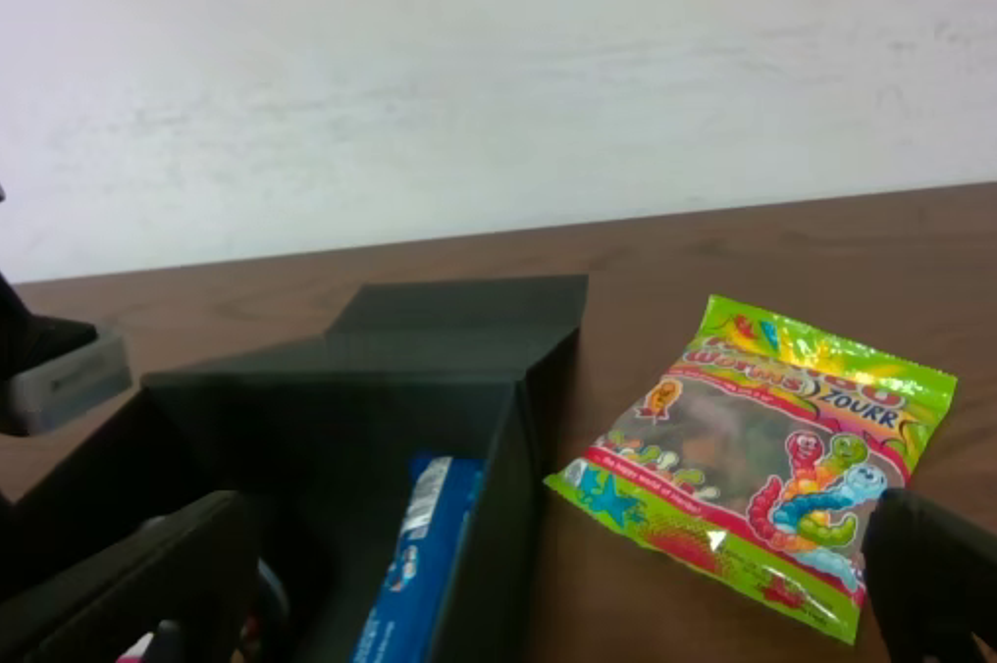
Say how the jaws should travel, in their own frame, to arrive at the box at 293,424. left by 130 millimeters, down by 114 millimeters, forward by 191 millimeters
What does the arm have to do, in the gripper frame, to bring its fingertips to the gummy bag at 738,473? right by 83 millimeters, down by 116 millimeters, forward by 158 millimeters
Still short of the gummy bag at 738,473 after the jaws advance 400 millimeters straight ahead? no
